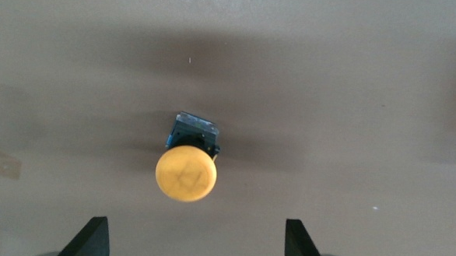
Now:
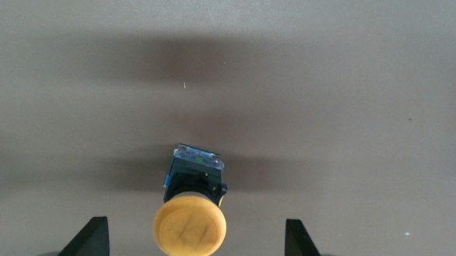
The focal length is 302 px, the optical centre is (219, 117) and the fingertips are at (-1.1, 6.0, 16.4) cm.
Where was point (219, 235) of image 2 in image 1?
[210, 180]
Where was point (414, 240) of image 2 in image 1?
[381, 213]
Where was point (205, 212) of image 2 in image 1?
[199, 160]
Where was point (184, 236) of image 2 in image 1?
[181, 179]
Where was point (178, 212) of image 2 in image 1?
[178, 158]
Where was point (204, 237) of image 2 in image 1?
[197, 182]
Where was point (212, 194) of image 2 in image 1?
[207, 152]
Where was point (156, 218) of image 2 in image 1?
[159, 162]
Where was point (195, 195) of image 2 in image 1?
[193, 147]
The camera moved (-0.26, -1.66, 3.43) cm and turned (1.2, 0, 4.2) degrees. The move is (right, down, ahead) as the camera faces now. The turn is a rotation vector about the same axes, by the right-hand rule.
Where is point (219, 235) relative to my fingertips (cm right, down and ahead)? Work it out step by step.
Same point in image 1: (210, 180)
Lens distortion: small
Corrected for the turn = (210, 180) rotated by (-1.2, 0, -4.2) degrees = (215, 187)
Shift in y = 187 - 235 = -48 px
Pixels from centre = 187 - 117 = 70 px
Depth = (focal length * move down - pixels from centre * move ahead) / shift = (302 * (-1.66) - 70 * 3.43) / (-48) = (-501.32 - 240.1) / (-48) = -741.42 / (-48) = 15.4 cm
Right of the camera = (x - centre x) * depth / focal length = (219 - 219) * 15.4 / 302 = 0.0 cm
Down from the camera = (y - centre y) * depth / focal length = (235 - 117) * 15.4 / 302 = 6.0 cm
From the fingertips = (right, down, depth) - fingertips = (0.0, 6.0, 15.4) - (-1.1, 6.0, 16.4) = (1.1, 0.0, -1.0) cm
Would closing now pinch that exact spot? yes
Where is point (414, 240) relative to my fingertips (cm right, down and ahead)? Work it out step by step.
Same point in image 1: (381, 213)
Lens distortion: small
Corrected for the turn = (381, 213) rotated by (-1.2, 0, -4.2) degrees = (389, 208)
Shift in y = 208 - 240 = -32 px
Pixels from centre = 208 - 117 = 91 px
Depth = (focal length * move down - pixels from centre * move ahead) / shift = (302 * (-1.66) - 91 * 3.43) / (-32) = (-501.32 - 312.13) / (-32) = -813.45 / (-32) = 25.4 cm
Right of the camera ~ 16.6 cm
Down from the camera ~ 10.5 cm
From the fingertips = (right, down, depth) - fingertips = (16.6, 10.5, 25.4) - (-1.1, 6.0, 16.4) = (17.7, 4.5, 9.0) cm
Would closing now pinch that exact spot? no
